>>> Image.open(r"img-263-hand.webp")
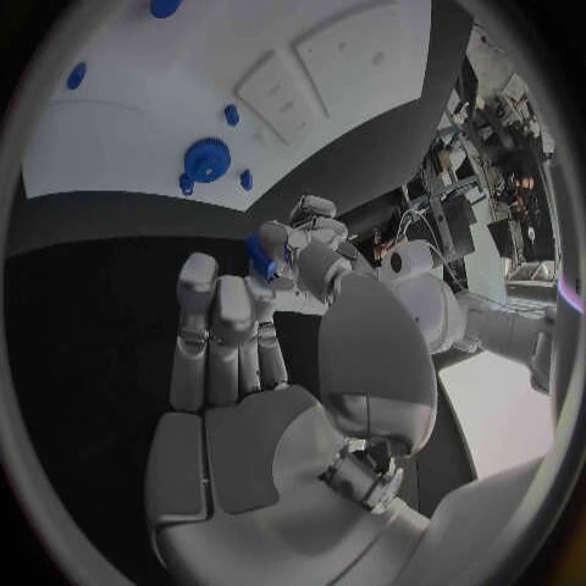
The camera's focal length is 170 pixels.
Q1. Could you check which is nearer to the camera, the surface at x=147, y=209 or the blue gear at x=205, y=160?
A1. blue gear at x=205, y=160

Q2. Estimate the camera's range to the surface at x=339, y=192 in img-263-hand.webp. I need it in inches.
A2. 17.2

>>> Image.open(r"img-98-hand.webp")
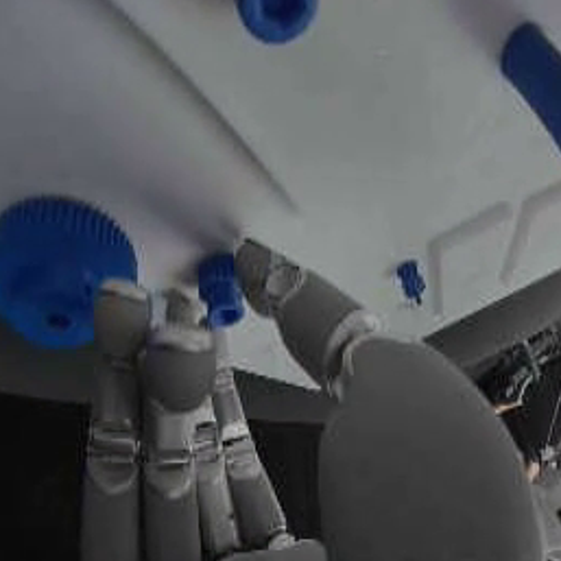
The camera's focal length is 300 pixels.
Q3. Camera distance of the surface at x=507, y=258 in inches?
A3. 7.4

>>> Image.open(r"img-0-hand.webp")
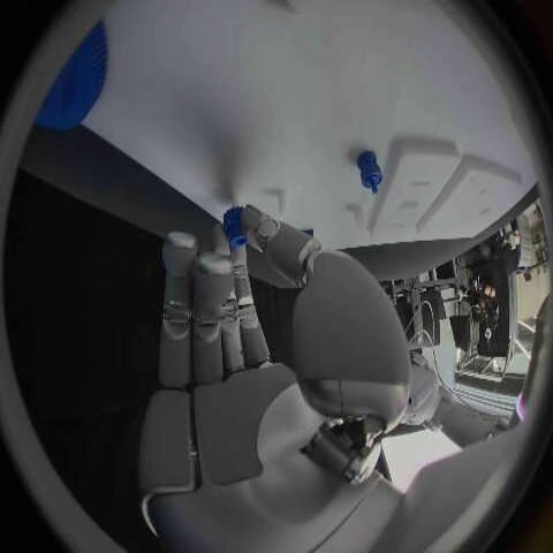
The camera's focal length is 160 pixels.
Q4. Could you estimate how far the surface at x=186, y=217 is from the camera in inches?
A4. 6.4

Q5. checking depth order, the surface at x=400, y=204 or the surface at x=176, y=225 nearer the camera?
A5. surface at x=400, y=204

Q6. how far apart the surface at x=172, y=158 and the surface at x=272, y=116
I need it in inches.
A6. 2.8

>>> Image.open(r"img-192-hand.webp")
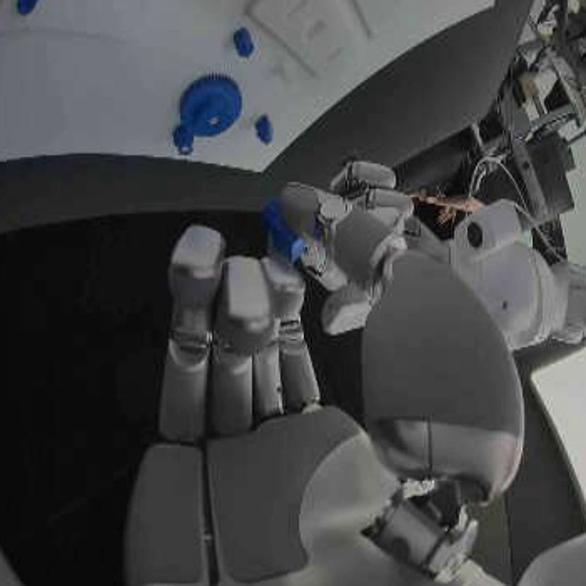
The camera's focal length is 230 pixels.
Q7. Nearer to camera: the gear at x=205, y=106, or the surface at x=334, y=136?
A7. gear at x=205, y=106

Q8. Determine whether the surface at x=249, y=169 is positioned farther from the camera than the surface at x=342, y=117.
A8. yes

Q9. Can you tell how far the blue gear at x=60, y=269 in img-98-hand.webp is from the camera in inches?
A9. 3.2

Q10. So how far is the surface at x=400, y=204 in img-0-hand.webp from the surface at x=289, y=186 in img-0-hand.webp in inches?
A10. 4.0

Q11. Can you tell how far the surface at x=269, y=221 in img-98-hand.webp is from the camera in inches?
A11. 4.8

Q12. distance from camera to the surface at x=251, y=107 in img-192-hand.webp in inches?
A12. 8.4

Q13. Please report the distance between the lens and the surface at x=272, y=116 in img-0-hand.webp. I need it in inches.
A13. 2.5

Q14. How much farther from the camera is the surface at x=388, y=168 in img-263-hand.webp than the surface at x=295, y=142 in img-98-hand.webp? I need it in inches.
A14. 11.0

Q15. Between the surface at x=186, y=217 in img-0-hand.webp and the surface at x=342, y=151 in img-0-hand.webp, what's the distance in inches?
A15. 6.6

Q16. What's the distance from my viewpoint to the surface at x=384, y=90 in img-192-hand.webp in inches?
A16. 10.0

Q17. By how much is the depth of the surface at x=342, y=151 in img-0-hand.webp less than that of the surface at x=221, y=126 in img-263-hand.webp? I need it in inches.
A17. 2.5

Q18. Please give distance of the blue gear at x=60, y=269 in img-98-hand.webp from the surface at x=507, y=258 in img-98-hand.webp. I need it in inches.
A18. 10.4

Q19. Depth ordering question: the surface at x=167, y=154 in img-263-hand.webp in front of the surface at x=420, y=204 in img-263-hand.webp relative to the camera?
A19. yes

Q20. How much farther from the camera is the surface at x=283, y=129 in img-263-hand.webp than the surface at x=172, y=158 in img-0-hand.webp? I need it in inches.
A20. 3.7

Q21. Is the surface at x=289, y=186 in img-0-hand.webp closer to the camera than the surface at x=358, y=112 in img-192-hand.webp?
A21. yes

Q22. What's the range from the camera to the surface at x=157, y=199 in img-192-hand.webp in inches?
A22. 11.8

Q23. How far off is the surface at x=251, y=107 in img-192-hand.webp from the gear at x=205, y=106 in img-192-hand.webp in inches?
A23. 2.5

